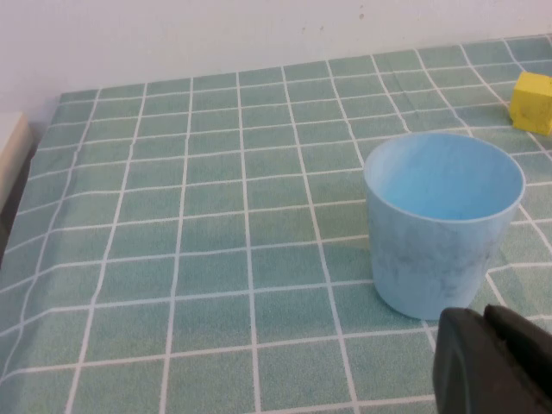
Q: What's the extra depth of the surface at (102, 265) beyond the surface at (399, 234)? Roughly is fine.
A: 107 millimeters
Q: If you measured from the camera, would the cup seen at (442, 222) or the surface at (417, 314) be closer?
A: the cup seen at (442, 222)
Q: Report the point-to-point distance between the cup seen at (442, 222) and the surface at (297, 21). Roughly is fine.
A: 404 millimeters
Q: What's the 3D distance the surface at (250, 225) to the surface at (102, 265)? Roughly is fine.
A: 109 millimeters
